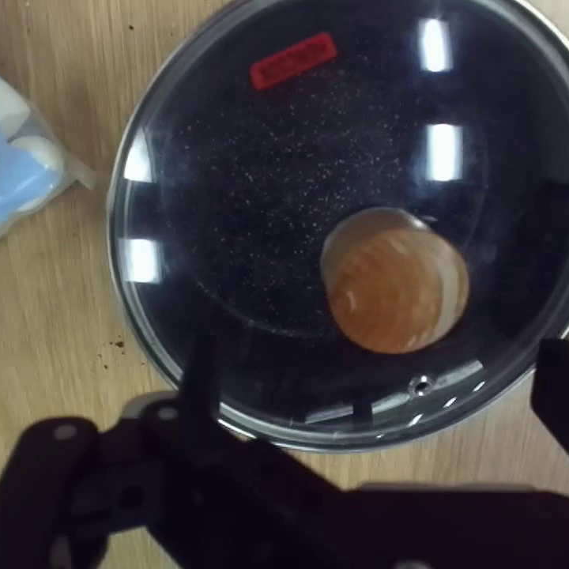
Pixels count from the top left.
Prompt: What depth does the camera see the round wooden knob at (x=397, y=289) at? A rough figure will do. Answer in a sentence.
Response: The distance from the camera to the round wooden knob at (x=397, y=289) is 14 cm.

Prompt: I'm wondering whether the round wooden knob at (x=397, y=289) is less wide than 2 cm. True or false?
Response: false

